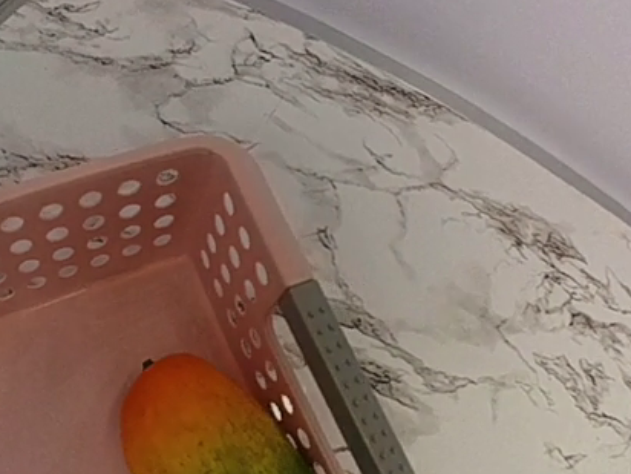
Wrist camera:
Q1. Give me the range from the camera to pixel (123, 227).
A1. 199 millimeters

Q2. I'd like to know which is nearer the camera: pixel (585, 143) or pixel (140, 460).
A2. pixel (140, 460)

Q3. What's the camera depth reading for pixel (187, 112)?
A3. 290 millimeters

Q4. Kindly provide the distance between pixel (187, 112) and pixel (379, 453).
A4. 219 millimeters

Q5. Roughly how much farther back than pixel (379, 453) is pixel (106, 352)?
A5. 63 millimeters

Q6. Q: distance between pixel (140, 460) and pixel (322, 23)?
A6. 318 millimeters

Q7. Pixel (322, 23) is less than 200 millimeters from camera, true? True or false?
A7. false

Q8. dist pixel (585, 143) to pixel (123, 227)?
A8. 361 millimeters

